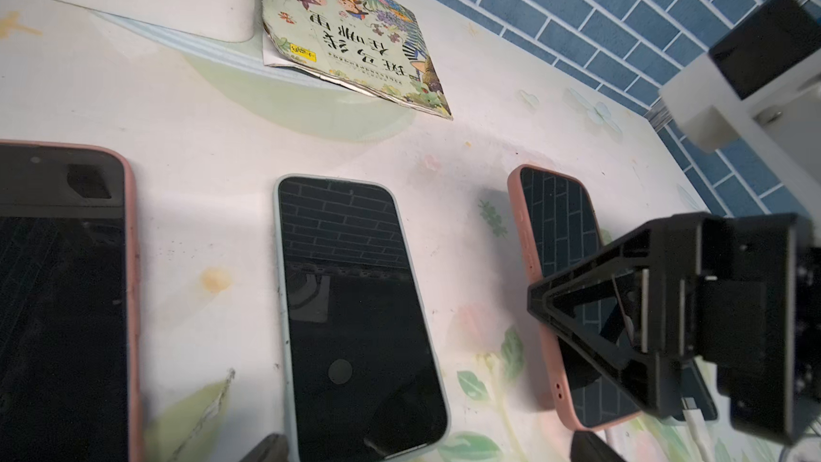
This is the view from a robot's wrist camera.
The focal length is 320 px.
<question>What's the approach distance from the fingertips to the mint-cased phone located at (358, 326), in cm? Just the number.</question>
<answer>6.6</answer>
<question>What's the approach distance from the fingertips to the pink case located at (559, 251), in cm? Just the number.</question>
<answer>11.4</answer>
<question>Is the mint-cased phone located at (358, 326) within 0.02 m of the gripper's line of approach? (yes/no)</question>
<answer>No.</answer>
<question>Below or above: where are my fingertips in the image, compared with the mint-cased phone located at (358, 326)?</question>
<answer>Below.</answer>
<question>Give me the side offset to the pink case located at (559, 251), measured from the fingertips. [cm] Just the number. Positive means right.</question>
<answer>8.0</answer>
